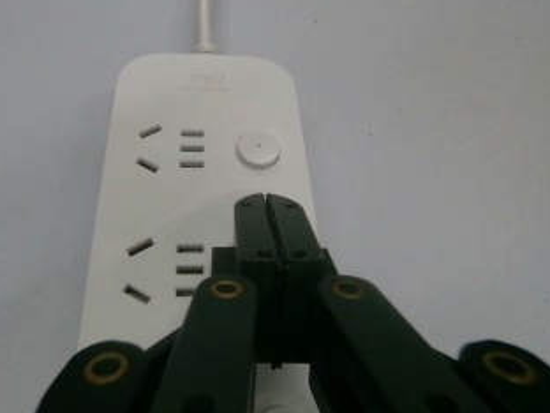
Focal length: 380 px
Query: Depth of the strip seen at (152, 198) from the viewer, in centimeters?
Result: 12 centimeters
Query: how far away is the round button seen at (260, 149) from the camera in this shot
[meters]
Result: 0.13 meters
